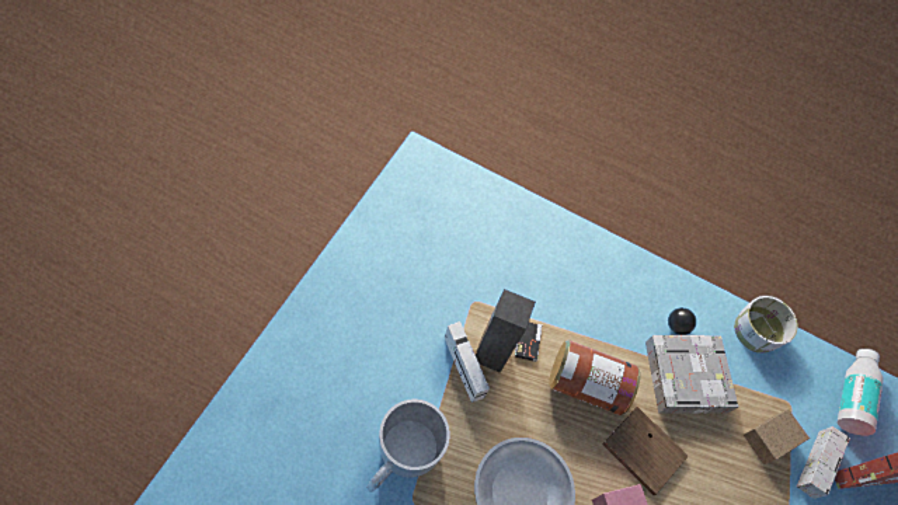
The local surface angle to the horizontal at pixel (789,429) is 0°.
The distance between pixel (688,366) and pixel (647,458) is 14.9cm.
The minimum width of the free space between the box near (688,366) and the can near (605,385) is 4.0cm.
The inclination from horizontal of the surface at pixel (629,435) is 0°.
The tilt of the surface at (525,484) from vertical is 90°.
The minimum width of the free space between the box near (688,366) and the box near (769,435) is 3.4cm.
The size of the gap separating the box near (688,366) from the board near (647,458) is 2.0cm.
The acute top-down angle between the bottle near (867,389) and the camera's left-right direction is 64°.
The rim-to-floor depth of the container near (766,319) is 4.6cm.
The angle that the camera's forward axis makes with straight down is 30°.
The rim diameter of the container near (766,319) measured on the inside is 7.4cm.
